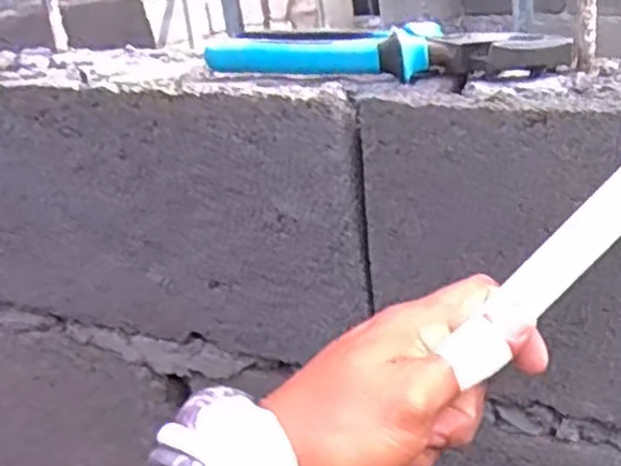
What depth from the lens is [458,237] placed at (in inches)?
17.57

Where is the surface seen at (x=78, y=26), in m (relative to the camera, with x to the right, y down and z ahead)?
(-0.318, -0.296, 1.234)

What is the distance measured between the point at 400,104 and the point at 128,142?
219 millimetres

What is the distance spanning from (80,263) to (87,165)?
87 mm

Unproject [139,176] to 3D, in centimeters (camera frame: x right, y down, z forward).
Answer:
(-11.1, -3.9, 58.2)

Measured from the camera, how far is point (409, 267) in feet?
1.561

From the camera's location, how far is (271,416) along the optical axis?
0.329m

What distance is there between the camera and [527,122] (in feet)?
1.300

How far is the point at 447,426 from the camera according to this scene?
348 millimetres

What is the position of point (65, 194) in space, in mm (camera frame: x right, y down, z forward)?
(-171, -28, 633)

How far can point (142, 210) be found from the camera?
23.33 inches

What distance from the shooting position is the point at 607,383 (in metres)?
0.425

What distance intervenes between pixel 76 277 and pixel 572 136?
1.400 ft

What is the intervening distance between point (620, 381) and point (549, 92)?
16.5 cm

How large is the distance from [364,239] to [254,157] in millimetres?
87

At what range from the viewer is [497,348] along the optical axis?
32.7cm

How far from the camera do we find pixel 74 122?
59.6cm
